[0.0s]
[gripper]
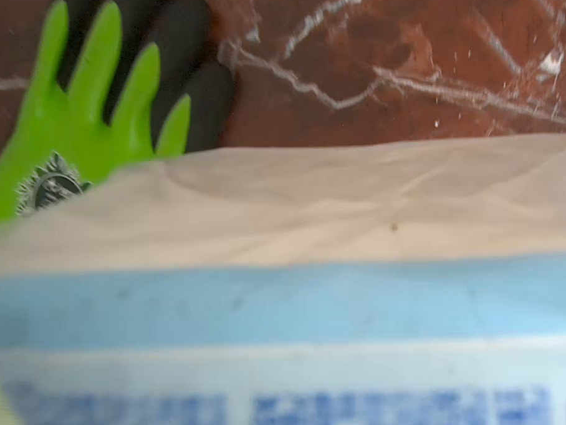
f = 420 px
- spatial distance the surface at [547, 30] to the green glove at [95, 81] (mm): 223
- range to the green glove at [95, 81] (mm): 233
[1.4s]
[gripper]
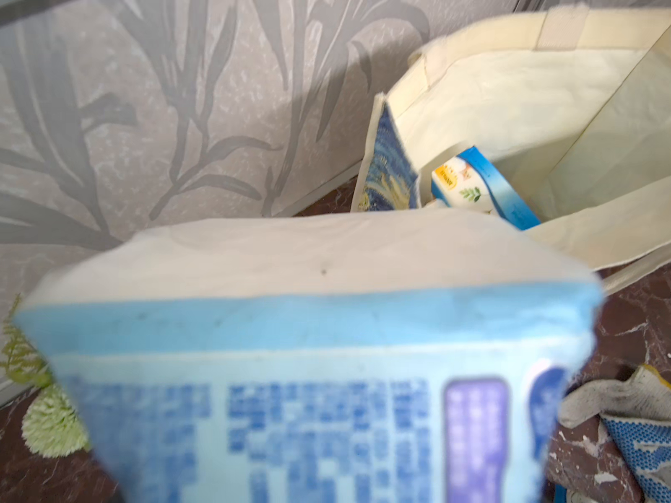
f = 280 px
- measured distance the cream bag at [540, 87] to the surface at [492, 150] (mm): 87
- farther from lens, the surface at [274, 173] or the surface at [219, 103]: surface at [274, 173]
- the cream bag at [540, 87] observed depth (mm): 337
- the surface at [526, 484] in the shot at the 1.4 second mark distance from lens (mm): 55
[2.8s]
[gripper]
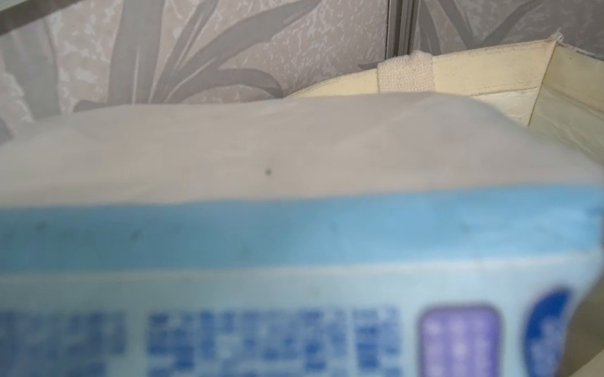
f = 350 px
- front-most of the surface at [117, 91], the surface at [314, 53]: surface at [117, 91]
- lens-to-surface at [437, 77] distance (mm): 248
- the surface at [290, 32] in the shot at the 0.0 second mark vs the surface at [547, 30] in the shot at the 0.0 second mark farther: surface at [290, 32] in the shot at the 0.0 second mark
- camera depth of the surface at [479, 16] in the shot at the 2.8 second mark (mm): 486
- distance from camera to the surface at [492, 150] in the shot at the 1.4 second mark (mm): 408
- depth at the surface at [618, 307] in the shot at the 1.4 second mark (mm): 452
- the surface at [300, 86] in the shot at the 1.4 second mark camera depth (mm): 388
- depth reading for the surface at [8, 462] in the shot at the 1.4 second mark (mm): 386
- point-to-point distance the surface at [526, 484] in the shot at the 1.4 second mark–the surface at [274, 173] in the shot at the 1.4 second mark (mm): 474
